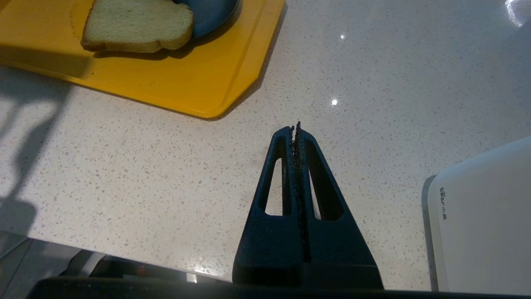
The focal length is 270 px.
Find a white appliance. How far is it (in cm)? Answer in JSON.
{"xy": [480, 189], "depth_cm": 23.7}
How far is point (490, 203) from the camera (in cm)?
22.7
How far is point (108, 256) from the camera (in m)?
0.274
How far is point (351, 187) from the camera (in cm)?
30.7
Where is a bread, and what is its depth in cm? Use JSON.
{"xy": [142, 26], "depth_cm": 33.8}
